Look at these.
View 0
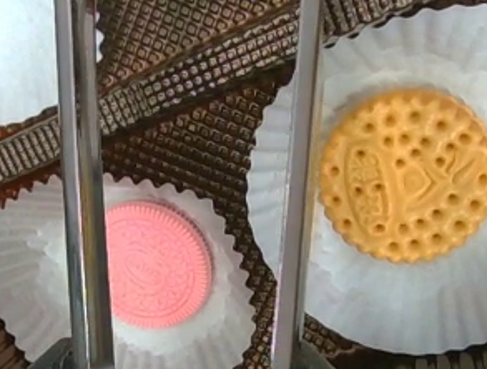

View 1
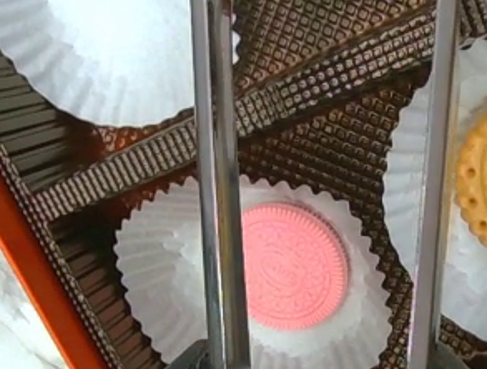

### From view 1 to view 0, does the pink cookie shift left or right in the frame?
left

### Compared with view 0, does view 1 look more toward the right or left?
left

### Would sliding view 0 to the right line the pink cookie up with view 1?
yes

